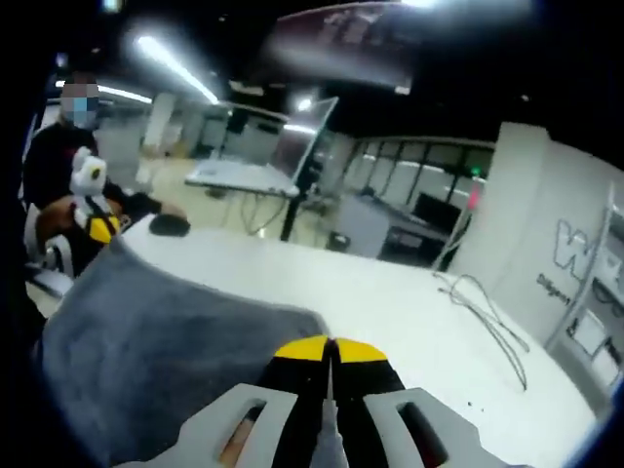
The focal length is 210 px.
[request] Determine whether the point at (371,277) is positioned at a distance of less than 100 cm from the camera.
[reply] Yes.
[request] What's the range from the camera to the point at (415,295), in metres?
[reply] I'd estimate 0.483 m.
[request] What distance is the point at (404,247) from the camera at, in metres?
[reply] Somewhere near 2.163 m.
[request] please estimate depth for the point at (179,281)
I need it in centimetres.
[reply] The camera is 24.0 cm from the point at (179,281).
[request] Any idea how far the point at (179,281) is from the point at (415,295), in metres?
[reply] I'd say 0.510 m.
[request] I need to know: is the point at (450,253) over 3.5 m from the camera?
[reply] No.
